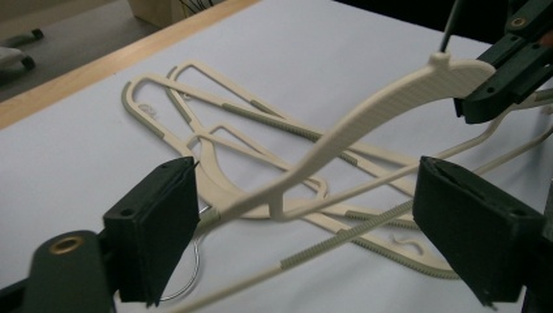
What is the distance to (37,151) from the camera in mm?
299

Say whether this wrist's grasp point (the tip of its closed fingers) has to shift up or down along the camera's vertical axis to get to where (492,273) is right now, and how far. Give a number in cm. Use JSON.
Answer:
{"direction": "down", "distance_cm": 1.9}

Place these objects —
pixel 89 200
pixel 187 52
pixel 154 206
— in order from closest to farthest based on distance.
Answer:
pixel 154 206 → pixel 89 200 → pixel 187 52

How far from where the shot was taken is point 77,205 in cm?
25.7

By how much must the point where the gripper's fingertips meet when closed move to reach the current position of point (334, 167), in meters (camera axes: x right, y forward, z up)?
(0.047, 0.166, -0.003)

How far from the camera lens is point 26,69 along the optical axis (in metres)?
1.453

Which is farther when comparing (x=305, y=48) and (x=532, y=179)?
(x=305, y=48)

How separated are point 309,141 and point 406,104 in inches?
7.17

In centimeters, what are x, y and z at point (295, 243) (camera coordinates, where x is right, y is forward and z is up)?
(1.5, 23.1, -7.1)

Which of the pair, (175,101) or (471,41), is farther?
(471,41)

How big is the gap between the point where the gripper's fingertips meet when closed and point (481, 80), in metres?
0.104

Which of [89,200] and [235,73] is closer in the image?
[89,200]

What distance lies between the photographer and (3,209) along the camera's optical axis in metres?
0.255

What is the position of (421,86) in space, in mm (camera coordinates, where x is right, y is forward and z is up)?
(62, 121, 30)

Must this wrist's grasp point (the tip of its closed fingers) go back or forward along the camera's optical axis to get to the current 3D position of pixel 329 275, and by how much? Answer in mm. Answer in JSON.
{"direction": "forward", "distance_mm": 101}

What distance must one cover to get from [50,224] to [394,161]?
1.057ft

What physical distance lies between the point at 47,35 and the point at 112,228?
2216 mm

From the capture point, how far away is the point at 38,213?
0.826 ft

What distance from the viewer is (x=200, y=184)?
0.268 m

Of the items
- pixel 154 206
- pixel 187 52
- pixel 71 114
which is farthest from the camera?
pixel 187 52

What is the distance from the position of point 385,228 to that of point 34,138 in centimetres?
37.7

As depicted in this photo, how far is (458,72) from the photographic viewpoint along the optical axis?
0.416 ft

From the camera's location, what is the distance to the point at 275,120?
0.317 meters

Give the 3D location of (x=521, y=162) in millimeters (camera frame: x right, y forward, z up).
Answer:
(244, 280, -6)

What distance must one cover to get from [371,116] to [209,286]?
6.74 inches

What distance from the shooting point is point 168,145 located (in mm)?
303

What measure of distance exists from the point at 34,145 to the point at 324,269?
1.076 ft
